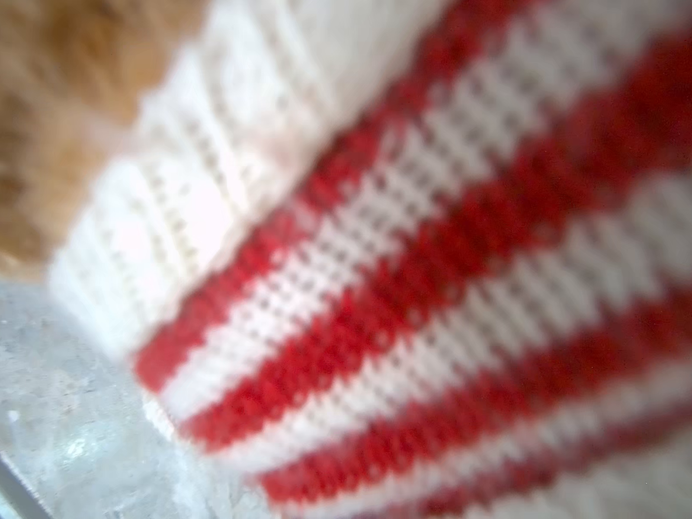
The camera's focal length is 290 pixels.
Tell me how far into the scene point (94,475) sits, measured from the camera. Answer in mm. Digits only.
156
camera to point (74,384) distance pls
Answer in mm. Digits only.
166
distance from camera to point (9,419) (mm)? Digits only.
172
